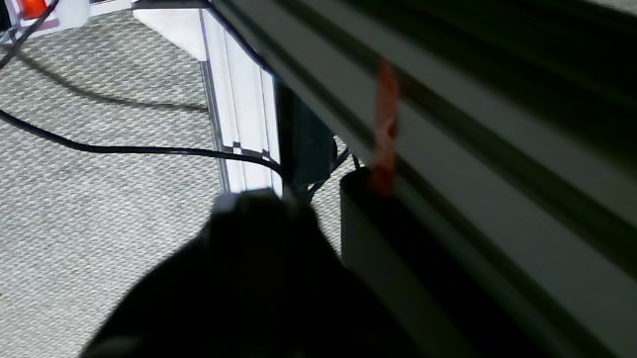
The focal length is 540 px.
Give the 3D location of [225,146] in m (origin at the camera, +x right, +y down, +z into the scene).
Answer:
(-0.112, -0.037, 0.633)

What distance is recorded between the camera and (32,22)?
0.458 metres

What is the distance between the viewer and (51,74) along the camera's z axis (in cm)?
54.2

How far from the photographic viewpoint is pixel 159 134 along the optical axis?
2.026ft

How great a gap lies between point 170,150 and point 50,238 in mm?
189

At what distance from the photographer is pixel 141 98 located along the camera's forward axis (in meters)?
0.590

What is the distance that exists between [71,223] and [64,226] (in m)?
0.010

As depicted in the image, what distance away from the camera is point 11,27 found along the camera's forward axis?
453mm

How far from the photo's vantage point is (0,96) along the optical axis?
531mm

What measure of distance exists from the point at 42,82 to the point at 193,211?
0.767ft

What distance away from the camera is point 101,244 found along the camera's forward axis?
0.658 metres

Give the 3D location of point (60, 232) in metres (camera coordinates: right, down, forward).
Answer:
(-0.318, 0.065, 0.628)

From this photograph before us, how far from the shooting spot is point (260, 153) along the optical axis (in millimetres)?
648

